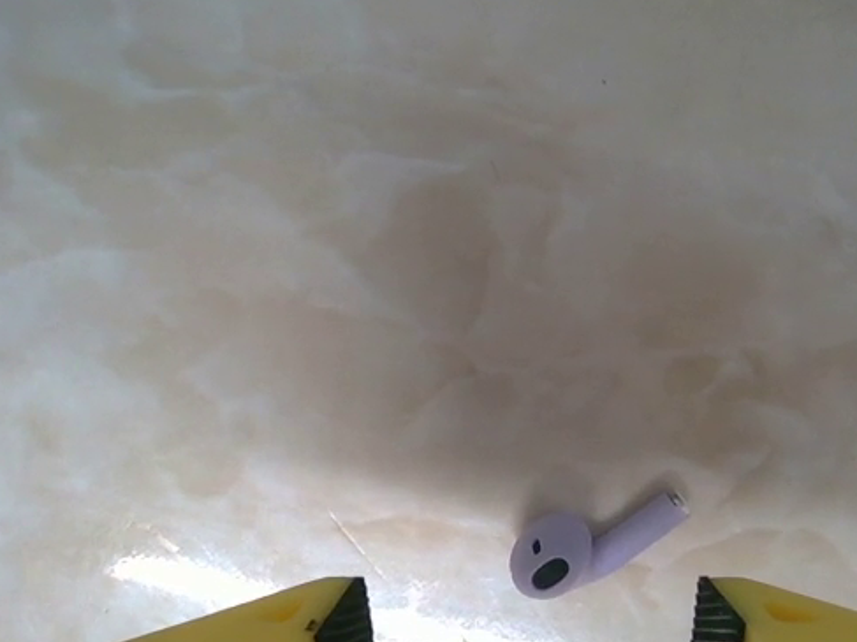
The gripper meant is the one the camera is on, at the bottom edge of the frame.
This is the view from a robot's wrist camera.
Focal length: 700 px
Only counting the approach direction, the lilac earbud is forward of the fingertip plane by 2.7 centimetres.
Laterally, the lilac earbud lies away from the gripper tips by 0.5 centimetres to the right.
